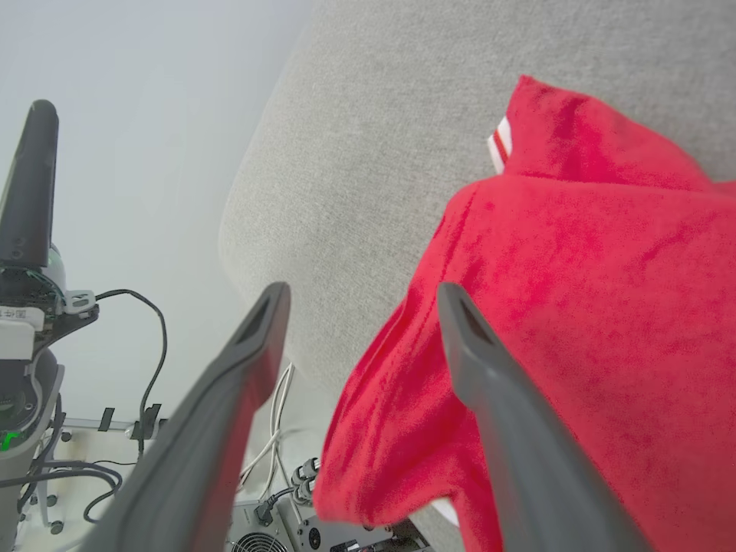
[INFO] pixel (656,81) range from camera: 139 millimeters
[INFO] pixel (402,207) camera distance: 222 millimeters
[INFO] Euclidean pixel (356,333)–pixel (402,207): 81 millimeters
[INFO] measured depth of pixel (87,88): 506 millimeters
